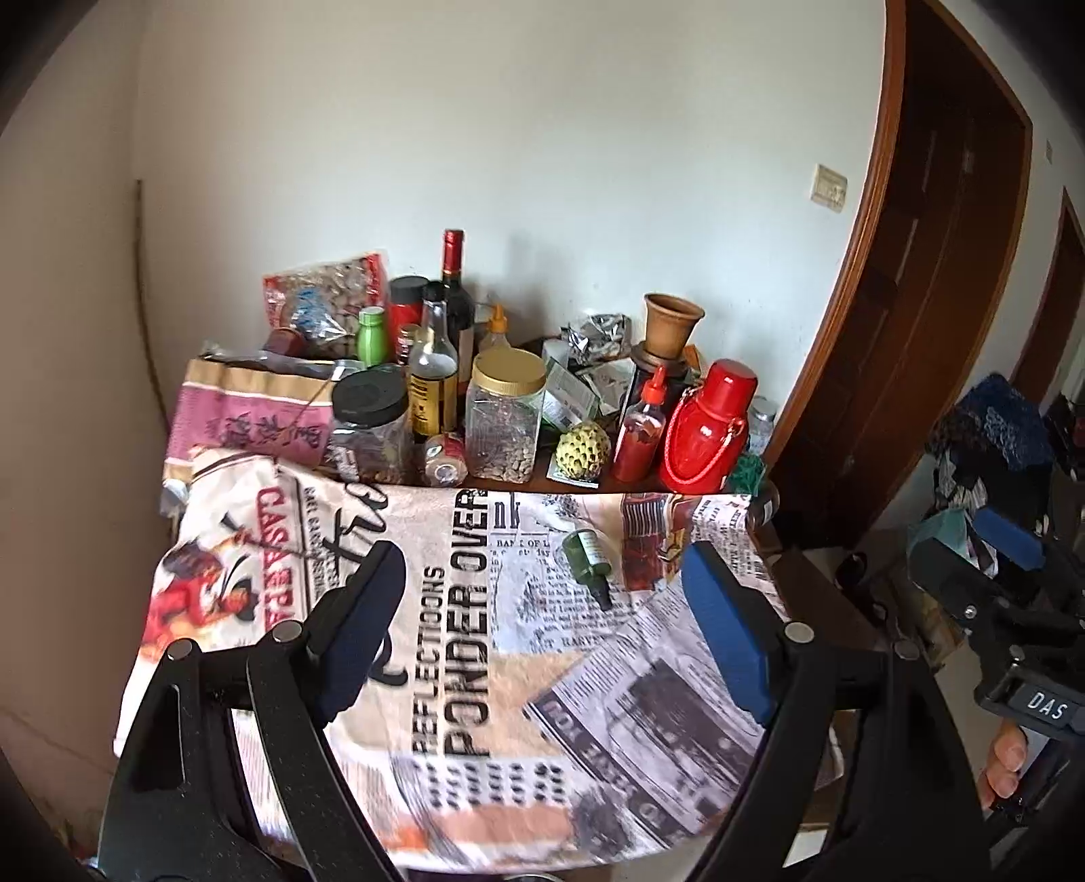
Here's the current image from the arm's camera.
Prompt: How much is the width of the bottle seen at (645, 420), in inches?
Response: 2.3 inches

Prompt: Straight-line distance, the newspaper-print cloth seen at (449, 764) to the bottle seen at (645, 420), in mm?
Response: 470 millimetres

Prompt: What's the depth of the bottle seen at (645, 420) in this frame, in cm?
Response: 55.3 centimetres

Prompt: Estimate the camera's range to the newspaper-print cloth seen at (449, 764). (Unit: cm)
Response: 27.6 centimetres

